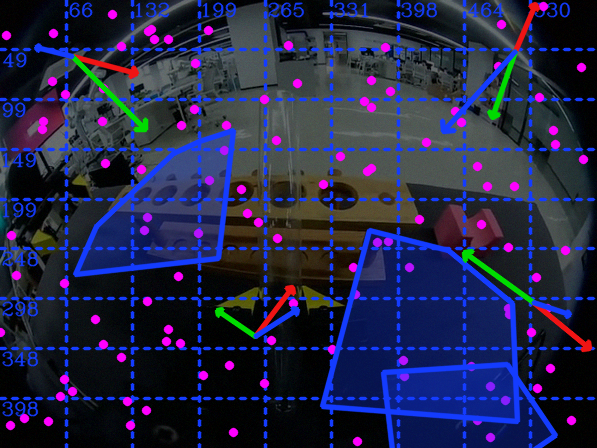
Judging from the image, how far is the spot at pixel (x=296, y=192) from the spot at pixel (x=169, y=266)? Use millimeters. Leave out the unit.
169
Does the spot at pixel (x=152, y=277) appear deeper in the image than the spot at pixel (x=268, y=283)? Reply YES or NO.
YES
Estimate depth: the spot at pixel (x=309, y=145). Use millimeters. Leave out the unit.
1939
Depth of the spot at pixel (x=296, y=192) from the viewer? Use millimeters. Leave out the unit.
93
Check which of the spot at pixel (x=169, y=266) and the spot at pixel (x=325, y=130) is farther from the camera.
spot at pixel (x=325, y=130)
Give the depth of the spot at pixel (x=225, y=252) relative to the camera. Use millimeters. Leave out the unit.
173
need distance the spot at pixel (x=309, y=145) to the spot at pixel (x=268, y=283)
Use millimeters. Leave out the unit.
2020
